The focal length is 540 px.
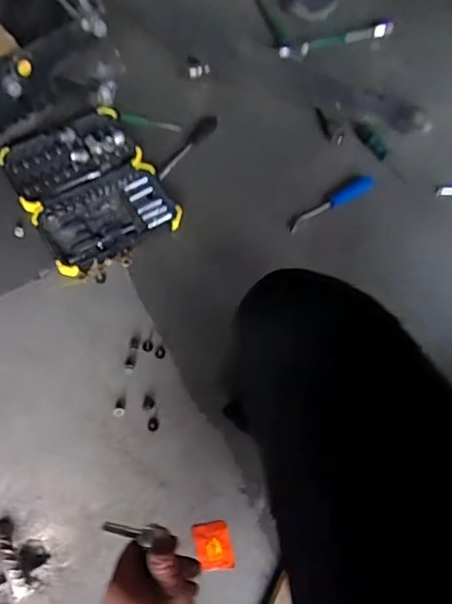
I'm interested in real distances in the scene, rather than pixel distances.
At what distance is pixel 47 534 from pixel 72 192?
63.6 cm

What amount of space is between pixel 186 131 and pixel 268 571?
0.884 metres

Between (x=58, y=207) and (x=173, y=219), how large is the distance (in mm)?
220

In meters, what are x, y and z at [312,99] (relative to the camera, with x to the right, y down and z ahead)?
(0.179, -0.423, 1.251)

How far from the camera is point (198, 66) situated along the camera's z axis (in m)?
1.226

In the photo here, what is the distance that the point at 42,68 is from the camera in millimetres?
1080

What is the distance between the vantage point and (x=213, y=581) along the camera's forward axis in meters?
0.776

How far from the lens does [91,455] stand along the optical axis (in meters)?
0.848

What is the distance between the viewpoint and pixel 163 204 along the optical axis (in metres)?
1.067

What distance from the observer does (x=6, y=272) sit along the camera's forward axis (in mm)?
994

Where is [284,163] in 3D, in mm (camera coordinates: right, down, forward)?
(114, -277, 1177)

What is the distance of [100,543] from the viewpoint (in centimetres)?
79.4

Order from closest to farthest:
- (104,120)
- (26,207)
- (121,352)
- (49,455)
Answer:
(49,455) → (121,352) → (26,207) → (104,120)

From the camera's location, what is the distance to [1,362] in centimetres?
84.9

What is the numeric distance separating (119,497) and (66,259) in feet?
1.463

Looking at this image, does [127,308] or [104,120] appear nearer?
[127,308]

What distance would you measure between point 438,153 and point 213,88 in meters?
0.493

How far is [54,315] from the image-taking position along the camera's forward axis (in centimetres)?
92.7

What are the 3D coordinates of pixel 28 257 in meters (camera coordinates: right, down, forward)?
(-0.372, -0.080, 1.000)

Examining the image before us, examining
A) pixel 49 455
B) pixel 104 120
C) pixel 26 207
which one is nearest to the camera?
pixel 49 455

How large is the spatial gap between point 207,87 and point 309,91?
0.728 ft

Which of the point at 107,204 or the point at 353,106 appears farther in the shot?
the point at 353,106

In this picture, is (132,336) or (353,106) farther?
(353,106)
